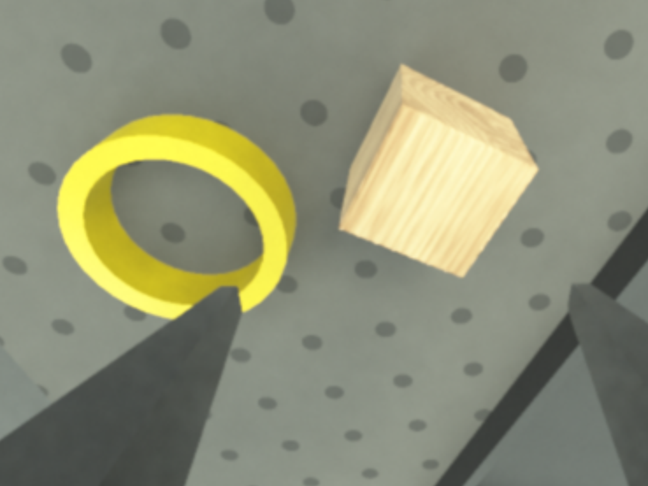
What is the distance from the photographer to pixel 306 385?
0.312 meters

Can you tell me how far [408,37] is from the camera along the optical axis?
192mm

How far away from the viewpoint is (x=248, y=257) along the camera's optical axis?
0.263 m

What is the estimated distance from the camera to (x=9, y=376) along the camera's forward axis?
4.583 ft

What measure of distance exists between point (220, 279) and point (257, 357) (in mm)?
61

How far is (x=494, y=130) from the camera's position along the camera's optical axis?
0.177 metres

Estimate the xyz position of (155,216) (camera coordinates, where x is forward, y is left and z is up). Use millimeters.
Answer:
(256, 78, 13)

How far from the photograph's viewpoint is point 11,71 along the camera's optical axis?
22.5cm

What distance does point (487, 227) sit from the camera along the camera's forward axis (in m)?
0.176

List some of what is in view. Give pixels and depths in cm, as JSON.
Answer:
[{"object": "cube", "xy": [434, 174], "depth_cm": 16.7}]

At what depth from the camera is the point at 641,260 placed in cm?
21.1

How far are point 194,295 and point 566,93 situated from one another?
0.196m

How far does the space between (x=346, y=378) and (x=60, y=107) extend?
200 millimetres

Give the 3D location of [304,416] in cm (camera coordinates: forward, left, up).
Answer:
(32.9, 0.9, -10.9)
